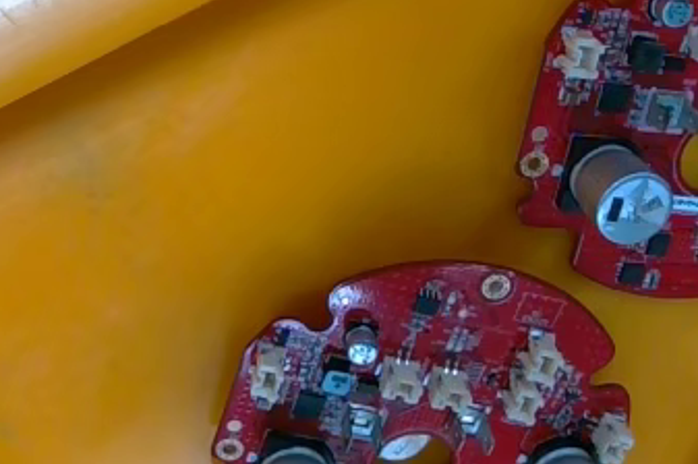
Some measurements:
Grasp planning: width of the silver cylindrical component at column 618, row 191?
0.020 m
